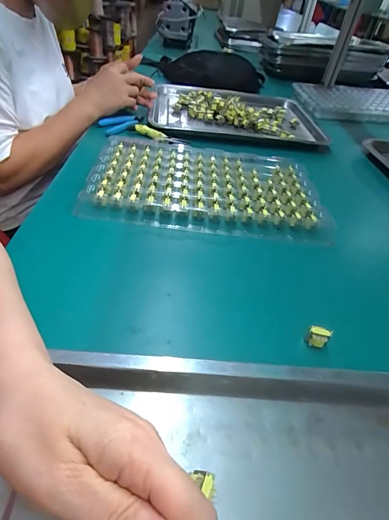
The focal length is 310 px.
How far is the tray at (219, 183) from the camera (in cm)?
47.8
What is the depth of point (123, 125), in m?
0.62
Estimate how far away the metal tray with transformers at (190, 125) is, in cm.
72.1
